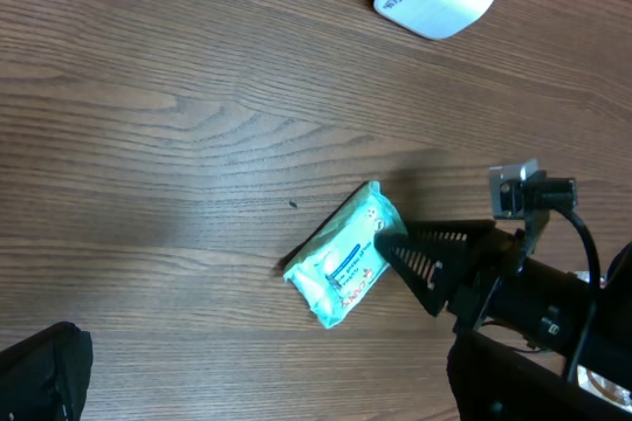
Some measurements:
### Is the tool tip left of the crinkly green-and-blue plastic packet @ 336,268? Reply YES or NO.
YES

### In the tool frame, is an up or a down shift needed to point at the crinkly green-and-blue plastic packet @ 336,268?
Go down.

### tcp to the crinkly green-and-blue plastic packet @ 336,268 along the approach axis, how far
Something like 0.208 m.

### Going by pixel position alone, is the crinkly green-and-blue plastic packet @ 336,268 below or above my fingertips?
In the 2D image, the crinkly green-and-blue plastic packet @ 336,268 is above the fingertips.

